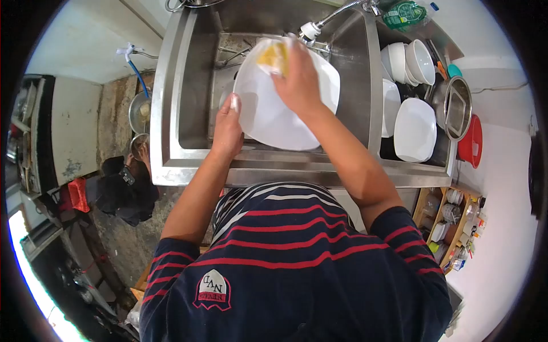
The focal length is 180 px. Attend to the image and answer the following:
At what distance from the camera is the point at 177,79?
336 mm

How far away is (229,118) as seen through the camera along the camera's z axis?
0.972ft

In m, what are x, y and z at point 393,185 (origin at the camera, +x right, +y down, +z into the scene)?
(0.231, 0.020, 0.287)

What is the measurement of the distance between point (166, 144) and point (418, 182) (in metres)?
0.796

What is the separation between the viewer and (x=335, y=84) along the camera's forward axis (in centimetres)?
35.6

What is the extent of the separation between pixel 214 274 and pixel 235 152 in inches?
9.63

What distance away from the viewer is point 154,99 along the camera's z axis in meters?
0.318

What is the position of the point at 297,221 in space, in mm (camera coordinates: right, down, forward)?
(33, 71, 261)

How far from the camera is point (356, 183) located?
0.310 metres

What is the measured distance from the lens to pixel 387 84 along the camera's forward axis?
1.594 feet

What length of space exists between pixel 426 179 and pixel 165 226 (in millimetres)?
833

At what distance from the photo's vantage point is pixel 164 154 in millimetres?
356

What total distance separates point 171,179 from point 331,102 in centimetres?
42.9

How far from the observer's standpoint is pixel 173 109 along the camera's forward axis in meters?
0.352

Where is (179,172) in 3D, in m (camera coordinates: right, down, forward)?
(-0.228, -0.007, 0.375)

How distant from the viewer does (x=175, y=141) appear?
36.7cm

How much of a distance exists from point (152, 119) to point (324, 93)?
0.415 metres
